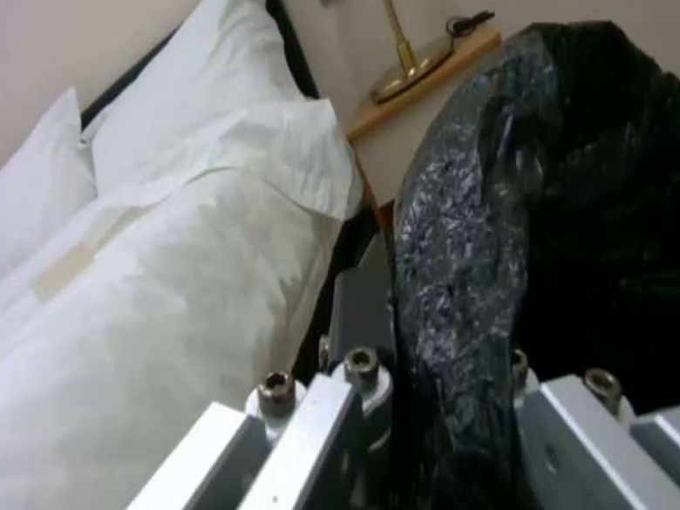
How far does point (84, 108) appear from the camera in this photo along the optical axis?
1454 mm

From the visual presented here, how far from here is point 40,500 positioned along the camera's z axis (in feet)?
0.95

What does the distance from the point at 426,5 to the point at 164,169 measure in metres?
0.84

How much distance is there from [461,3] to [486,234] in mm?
1279

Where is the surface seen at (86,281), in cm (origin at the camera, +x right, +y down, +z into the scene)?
(-28.7, 2.2, 49.9)

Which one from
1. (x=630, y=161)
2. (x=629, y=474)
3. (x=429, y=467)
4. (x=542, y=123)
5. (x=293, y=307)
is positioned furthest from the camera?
(x=293, y=307)

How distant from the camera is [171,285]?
48.4cm

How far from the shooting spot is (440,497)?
0.09 metres

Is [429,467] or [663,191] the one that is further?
[663,191]

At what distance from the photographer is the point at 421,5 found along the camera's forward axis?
1239 millimetres

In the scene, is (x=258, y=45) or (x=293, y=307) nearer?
(x=293, y=307)

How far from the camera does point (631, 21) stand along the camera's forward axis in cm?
113.3

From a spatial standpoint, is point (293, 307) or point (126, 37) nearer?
point (293, 307)

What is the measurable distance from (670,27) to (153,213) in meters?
1.36

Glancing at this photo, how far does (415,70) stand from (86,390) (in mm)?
879

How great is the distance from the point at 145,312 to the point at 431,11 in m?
1.09

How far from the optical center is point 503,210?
4.10 inches

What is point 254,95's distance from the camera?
3.570 ft

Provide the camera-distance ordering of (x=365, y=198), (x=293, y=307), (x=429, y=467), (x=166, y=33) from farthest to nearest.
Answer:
1. (x=166, y=33)
2. (x=365, y=198)
3. (x=293, y=307)
4. (x=429, y=467)

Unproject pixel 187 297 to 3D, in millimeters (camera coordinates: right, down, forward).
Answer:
(-170, 36, 486)

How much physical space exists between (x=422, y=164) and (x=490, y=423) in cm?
6.1

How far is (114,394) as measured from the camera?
0.37 metres

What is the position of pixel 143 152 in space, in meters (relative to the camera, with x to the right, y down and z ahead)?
(-0.547, -0.216, 1.222)
